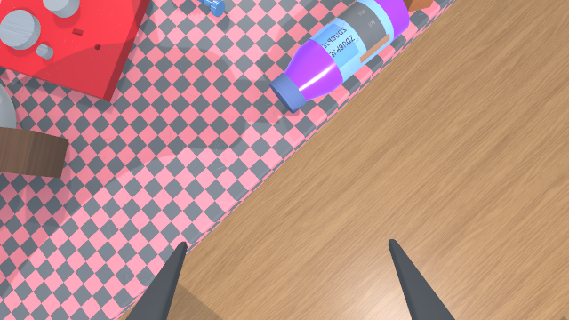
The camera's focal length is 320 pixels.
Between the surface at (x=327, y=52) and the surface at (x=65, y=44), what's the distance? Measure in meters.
0.24 m

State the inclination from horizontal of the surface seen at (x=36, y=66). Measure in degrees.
0°

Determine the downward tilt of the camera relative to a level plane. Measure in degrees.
80°

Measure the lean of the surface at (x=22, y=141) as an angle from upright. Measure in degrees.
90°

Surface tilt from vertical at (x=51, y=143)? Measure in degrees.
0°

